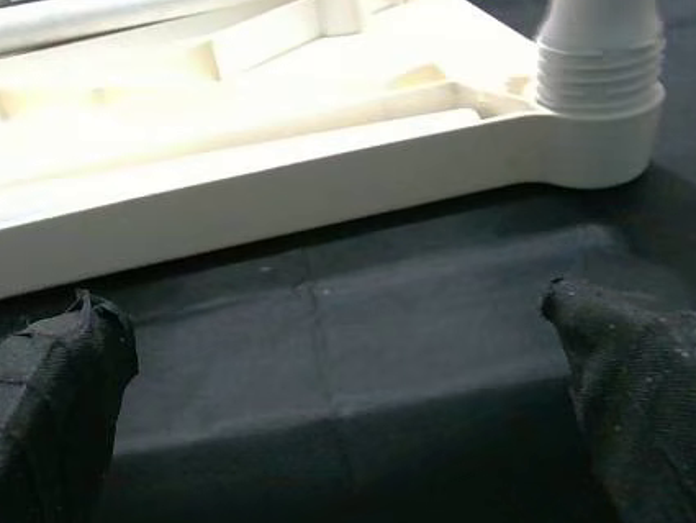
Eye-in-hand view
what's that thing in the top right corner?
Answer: a white ridged plastic post
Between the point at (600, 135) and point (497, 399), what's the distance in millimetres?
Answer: 115 millimeters
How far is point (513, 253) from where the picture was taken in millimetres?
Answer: 249 millimeters
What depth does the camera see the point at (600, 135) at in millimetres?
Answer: 253 millimeters
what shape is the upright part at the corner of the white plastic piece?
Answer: roughly cylindrical, with ridges around it
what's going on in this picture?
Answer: two dark, fabric-covered gripper fingers are reaching over a creased black cloth toward a white plastic frame-like object with a ridged post at its corner.
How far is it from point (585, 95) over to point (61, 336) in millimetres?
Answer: 219 millimeters
